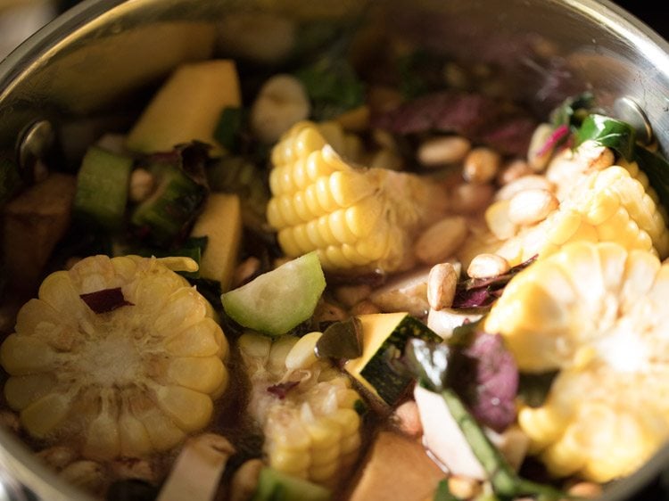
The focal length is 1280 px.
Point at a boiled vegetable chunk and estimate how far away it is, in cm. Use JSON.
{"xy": [187, 107], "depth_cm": 36.5}
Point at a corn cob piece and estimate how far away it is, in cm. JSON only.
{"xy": [345, 204], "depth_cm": 34.3}
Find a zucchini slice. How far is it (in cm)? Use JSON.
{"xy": [384, 350], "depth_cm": 31.9}
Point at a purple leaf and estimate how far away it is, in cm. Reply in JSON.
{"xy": [464, 119], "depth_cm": 38.1}
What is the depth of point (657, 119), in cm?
34.0
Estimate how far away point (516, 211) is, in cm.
34.4
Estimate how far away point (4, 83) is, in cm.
32.7
